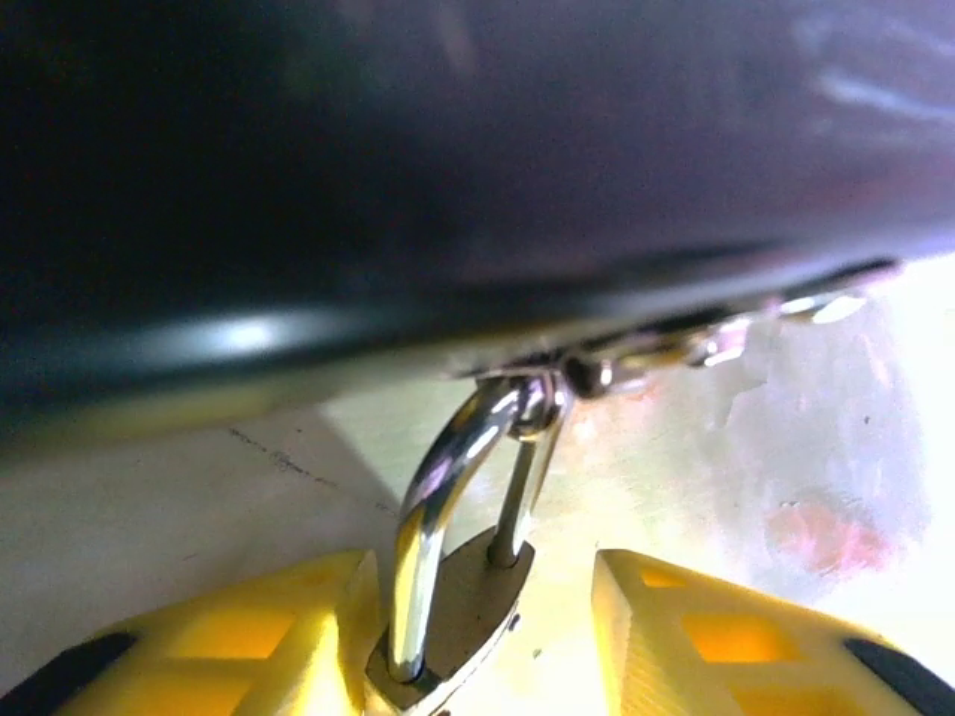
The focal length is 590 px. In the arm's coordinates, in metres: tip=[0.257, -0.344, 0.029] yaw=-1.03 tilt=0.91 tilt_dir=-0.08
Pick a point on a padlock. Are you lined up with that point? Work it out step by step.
Padlock: pixel (449, 624)
Spot straight below the gripper: (484, 540)
Offset right in the image: about -0.012 m
Offset up in the image: about -0.009 m
Image right, in the arm's axes = (cos(yaw), sin(yaw)) = (cos(-1.03), sin(-1.03)) = (0.515, -0.857)
Image up, in the arm's axes = (-sin(yaw), cos(yaw)) = (0.857, 0.515)
Move = offset right * image right + offset up * image up = -0.012 * (0.515, -0.857) + (-0.009) * (0.857, 0.515) = (-0.014, 0.006) m
Target = tip + move = (0.257, -0.344) + (-0.014, 0.006) = (0.243, -0.338) m
Distance to move = sqrt((-0.014)^2 + 0.006^2) = 0.015 m
Lined up (within 0.02 m)? 0.015 < 0.02, so yes
